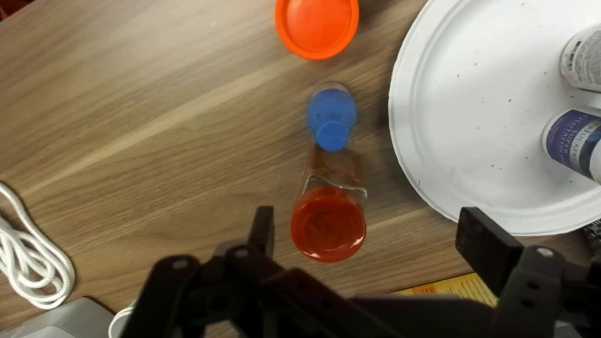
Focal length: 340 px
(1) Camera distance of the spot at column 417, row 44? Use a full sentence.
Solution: The spot at column 417, row 44 is at a depth of 9.4 in.
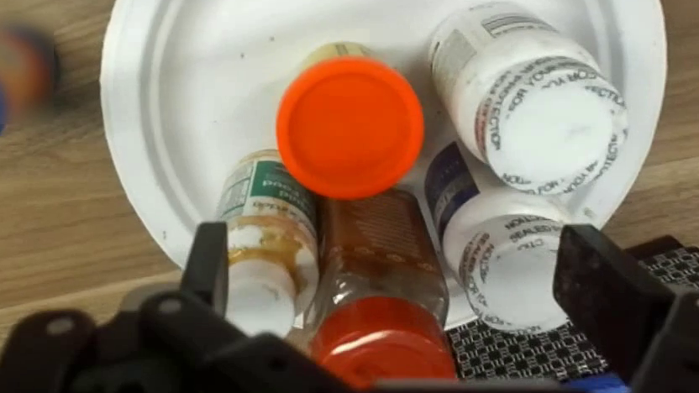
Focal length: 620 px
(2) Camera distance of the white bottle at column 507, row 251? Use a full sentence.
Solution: The white bottle at column 507, row 251 is at a depth of 7.9 in.
